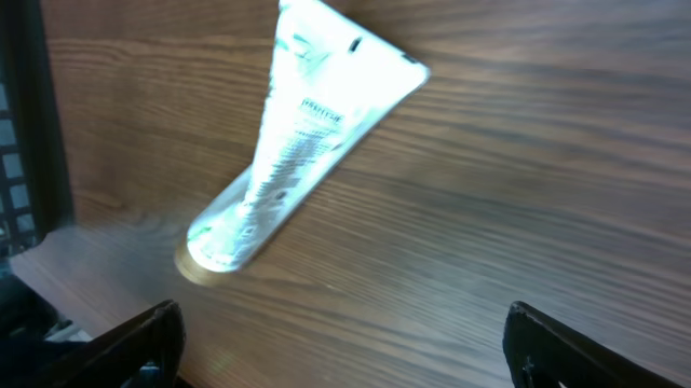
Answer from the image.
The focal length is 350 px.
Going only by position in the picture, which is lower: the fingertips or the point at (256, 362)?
The point at (256, 362)
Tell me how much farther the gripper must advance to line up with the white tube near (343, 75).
About 4.0 in
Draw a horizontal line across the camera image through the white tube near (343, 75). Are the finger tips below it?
Yes
